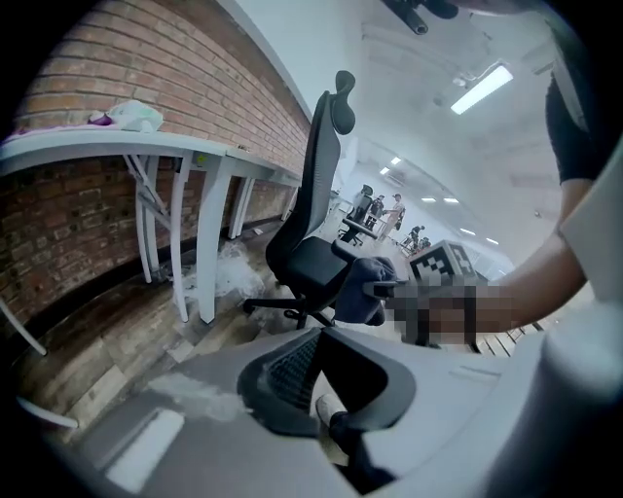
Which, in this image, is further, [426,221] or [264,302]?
[426,221]

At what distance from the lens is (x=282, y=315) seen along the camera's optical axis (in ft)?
2.789

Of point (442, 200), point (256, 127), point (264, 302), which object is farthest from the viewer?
point (442, 200)

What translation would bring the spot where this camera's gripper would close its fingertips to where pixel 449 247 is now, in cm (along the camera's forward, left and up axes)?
(3.7, -15.6, 6.4)

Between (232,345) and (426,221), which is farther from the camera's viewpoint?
(426,221)

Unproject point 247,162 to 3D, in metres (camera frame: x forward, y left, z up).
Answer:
(0.357, 0.199, 0.267)

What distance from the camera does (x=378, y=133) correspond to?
2.300 metres

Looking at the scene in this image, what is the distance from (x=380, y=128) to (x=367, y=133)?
0.278 metres

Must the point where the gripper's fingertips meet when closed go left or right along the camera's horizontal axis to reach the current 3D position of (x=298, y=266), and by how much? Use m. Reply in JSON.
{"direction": "left", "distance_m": 0.078}

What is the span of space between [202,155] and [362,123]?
3367 mm

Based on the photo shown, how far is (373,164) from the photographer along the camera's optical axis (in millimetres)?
4558

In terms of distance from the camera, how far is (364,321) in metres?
0.299

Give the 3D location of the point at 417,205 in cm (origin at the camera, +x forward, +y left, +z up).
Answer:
(444.8, -350.6, 177.5)

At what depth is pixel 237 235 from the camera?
1.339 m

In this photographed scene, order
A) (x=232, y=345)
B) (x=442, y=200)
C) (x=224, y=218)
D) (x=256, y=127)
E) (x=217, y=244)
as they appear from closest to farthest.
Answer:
(x=217, y=244) → (x=232, y=345) → (x=256, y=127) → (x=224, y=218) → (x=442, y=200)

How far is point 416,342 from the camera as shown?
0.177 m

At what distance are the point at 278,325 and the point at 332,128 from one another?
39.21 inches

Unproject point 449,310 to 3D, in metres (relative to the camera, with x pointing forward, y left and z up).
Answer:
(0.151, -0.177, -0.074)

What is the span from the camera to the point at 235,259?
36.24 inches

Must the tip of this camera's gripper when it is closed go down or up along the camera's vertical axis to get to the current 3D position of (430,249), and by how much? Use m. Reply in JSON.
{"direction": "up", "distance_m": 0.062}

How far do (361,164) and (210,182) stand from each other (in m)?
5.685

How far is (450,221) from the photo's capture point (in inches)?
160.65

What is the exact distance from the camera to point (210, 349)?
1.656 ft

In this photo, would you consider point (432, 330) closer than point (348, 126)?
Yes

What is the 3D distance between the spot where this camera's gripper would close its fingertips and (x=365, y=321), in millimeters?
232

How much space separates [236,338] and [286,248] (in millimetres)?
536

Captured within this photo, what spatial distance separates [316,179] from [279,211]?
1876 mm
